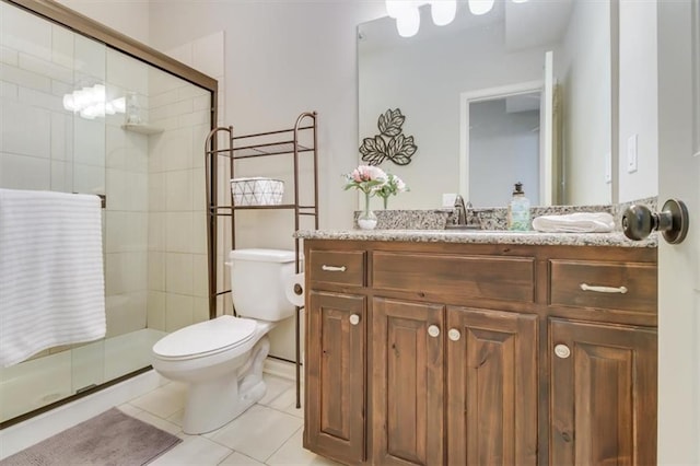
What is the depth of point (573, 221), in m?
1.089
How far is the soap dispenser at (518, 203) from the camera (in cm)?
135.6
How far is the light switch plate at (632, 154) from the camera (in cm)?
111.4
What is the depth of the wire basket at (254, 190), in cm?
181.2
